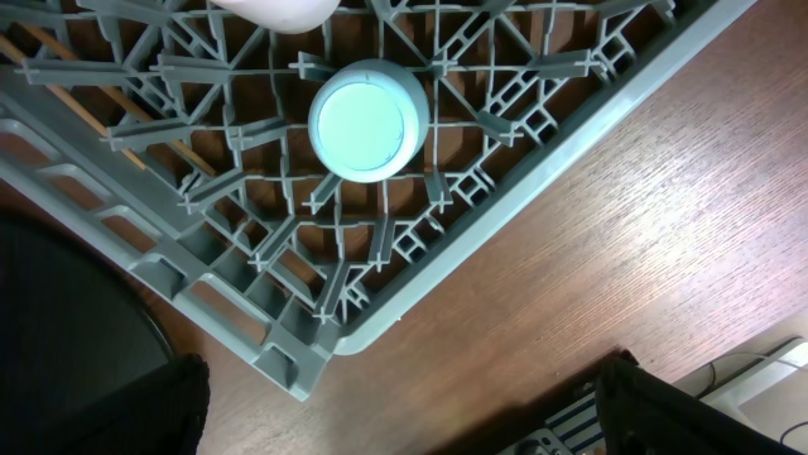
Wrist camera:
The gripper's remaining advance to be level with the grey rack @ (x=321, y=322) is twenty-one centimetres.
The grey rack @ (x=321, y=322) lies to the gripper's left.
